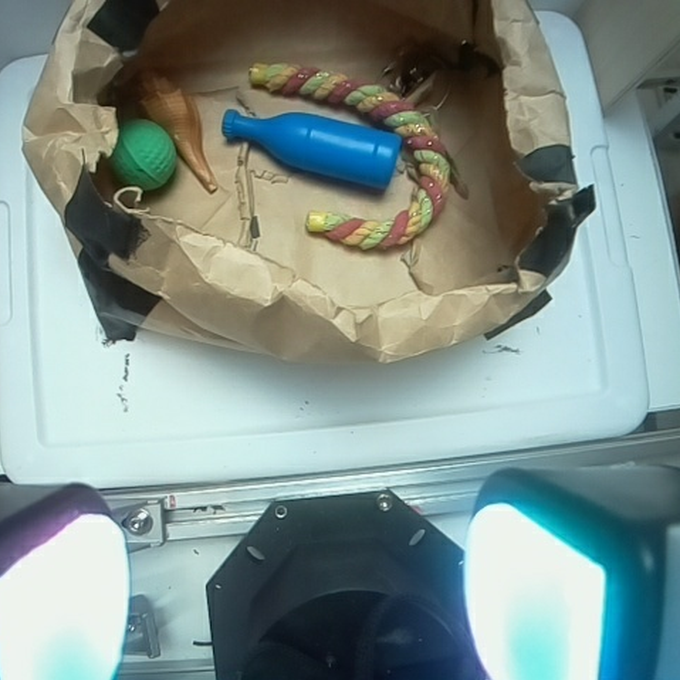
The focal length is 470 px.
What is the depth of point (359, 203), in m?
0.305
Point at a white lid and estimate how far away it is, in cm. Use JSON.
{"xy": [320, 412], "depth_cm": 29.4}
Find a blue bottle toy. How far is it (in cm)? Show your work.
Pixel: (313, 146)
Edge pixels: (223, 123), (394, 164)
Apparent size = √((394 − 223)² + (164 − 123)²) = 176 px
Actual size ≈ 11.4 cm
Depth = focal length × actual size ÷ apparent size = 470 × 11.4 ÷ 176 = 30.4 cm
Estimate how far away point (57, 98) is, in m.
0.195
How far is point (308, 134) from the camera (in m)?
0.288
